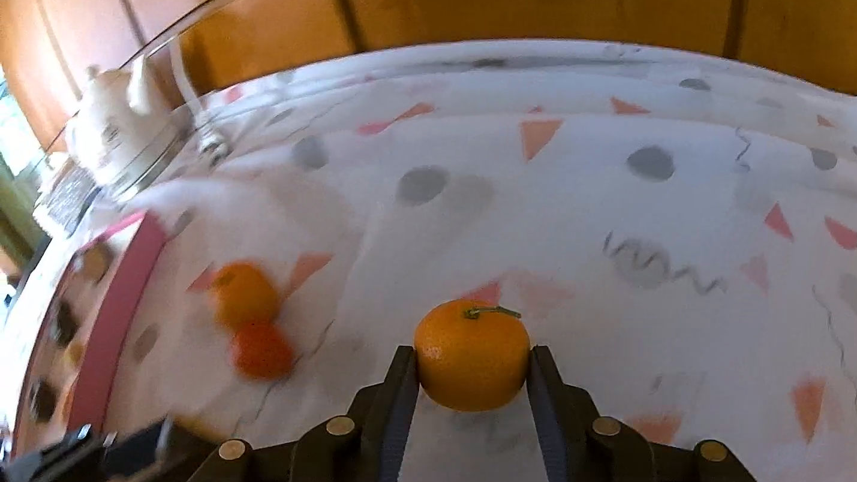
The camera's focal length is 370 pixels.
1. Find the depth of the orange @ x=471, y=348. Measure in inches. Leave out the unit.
4.2
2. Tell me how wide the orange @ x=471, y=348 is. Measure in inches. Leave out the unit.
1.4
